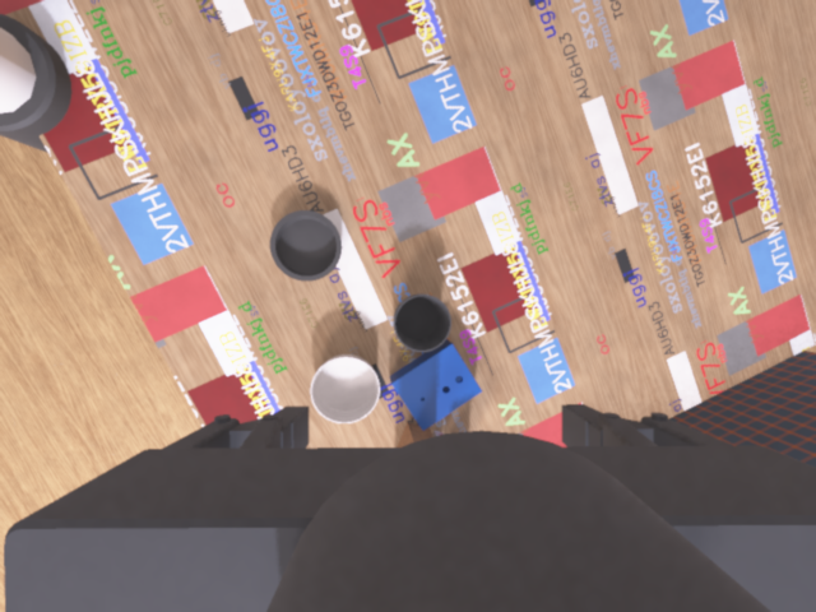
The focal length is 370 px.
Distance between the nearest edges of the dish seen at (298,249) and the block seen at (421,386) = 4.7 inches
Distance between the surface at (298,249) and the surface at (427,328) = 5.8 inches
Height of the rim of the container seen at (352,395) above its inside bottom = 0.9 inches
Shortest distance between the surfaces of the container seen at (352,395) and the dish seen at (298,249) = 2.9 inches
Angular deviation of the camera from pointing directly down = 10°
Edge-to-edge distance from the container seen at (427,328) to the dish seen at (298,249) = 2.7 inches
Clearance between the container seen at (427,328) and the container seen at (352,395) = 1.5 inches
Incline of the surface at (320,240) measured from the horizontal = 0°
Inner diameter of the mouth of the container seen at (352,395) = 2.4 inches
